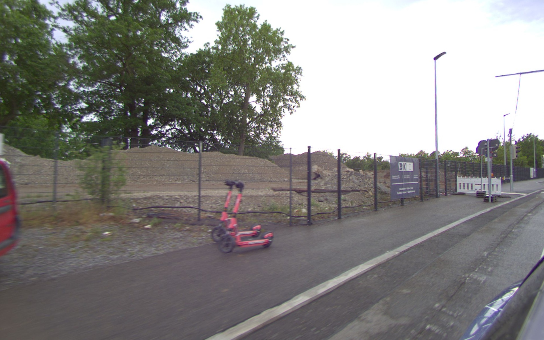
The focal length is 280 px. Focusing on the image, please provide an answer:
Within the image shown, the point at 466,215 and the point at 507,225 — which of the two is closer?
the point at 507,225

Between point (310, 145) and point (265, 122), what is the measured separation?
2998cm

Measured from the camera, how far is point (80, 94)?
106ft

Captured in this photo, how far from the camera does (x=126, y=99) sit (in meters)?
25.3

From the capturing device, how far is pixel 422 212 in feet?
31.6

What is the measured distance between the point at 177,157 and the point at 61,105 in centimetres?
2025

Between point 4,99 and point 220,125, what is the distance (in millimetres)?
27050

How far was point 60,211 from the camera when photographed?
6.70 meters

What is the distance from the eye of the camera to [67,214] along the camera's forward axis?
6.58 m

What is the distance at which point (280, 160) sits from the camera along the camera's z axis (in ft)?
159

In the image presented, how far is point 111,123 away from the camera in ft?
88.3

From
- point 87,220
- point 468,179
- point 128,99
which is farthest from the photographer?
point 128,99

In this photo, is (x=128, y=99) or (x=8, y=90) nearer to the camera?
(x=128, y=99)

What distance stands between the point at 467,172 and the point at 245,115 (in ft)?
81.1

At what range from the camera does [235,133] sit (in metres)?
40.4

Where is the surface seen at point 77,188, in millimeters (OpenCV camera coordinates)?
(-5113, 570, 7523)

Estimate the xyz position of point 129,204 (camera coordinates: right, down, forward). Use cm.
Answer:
(-403, 104, 818)

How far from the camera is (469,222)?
802 centimetres

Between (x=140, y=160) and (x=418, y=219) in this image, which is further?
(x=140, y=160)

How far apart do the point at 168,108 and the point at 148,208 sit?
21442 mm

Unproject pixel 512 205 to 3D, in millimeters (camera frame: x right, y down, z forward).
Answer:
(10214, 1572, 11749)

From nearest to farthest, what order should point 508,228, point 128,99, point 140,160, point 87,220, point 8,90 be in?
point 87,220 < point 508,228 < point 140,160 < point 128,99 < point 8,90

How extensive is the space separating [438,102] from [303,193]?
10578 millimetres
